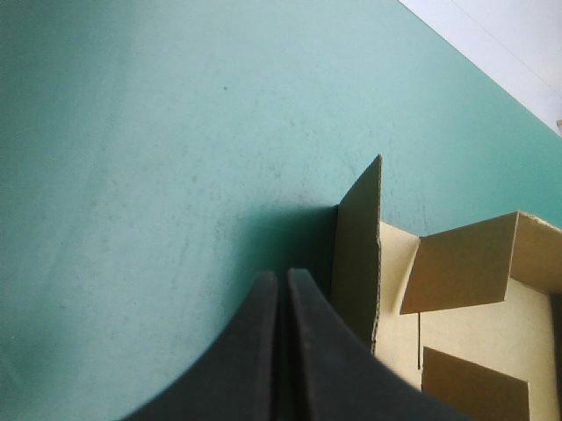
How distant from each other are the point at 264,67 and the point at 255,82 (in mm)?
21

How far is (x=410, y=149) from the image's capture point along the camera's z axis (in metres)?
0.481

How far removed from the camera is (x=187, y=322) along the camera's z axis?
281 mm

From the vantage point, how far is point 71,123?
0.275 meters

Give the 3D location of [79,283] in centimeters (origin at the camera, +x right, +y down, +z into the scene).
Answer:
(-11.4, 5.5, 25.1)

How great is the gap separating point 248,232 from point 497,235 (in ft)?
0.608

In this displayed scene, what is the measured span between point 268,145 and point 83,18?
161mm

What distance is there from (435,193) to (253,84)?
0.798 ft

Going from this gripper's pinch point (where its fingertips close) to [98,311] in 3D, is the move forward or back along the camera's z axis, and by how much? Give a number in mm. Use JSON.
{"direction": "forward", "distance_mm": 133}

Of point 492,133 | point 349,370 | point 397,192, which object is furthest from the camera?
point 492,133

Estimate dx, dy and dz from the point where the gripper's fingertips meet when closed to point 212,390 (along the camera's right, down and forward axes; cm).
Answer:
(-1.1, -0.1, -5.4)

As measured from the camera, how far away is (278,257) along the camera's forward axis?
13.26 inches

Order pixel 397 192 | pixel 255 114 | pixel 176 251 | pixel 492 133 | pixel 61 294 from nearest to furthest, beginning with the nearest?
1. pixel 61 294
2. pixel 176 251
3. pixel 255 114
4. pixel 397 192
5. pixel 492 133

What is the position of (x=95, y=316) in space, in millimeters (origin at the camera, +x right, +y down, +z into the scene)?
(-104, 73, 251)

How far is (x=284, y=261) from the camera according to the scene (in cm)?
33.9

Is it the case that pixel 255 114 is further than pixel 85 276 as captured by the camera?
Yes

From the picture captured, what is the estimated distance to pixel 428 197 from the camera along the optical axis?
1.556 feet

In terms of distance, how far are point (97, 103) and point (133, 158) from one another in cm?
4.3

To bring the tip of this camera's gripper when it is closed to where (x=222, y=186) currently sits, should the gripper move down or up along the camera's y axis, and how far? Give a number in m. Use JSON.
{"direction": "up", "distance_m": 0.034}

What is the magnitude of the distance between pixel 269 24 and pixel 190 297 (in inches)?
10.28

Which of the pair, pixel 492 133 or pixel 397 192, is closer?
pixel 397 192

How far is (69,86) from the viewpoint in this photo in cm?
28.2

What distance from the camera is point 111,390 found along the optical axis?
0.803ft

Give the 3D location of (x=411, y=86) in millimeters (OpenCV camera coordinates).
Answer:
(159, -123, 520)

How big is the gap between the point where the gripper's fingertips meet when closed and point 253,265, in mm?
204

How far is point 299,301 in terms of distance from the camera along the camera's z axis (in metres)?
0.097

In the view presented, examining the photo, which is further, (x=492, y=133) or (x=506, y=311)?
(x=492, y=133)
